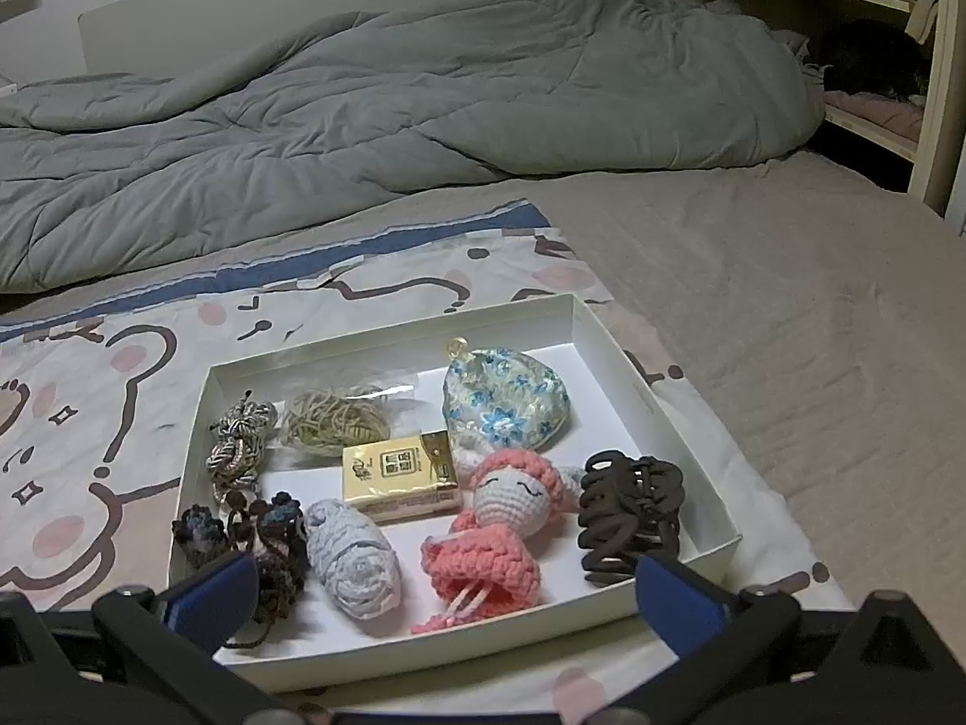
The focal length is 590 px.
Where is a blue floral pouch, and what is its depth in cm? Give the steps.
Position in the image: (502, 398)
Opposite edges: (444, 414), (556, 374)
Span in pixels = sqrt((556 - 444)**2 + (414 - 374)**2) = 119 px
True span ~ 8.7 cm
Depth = focal length * true span / span in pixels = 590 * 8.7 / 119 = 43.1 cm
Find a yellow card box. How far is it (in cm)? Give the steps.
Position in the image: (405, 477)
Opposite edges: (343, 487), (455, 470)
Span in pixels = sqrt((455 - 343)**2 + (487 - 470)**2) = 113 px
True span ~ 7.3 cm
Depth = focal length * true span / span in pixels = 590 * 7.3 / 113 = 38.1 cm
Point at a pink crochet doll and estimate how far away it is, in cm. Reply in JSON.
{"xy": [480, 570], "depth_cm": 29.9}
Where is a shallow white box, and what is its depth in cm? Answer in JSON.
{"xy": [309, 658], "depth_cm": 26.4}
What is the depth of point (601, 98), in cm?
85.6
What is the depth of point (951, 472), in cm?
37.0
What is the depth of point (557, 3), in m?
0.953
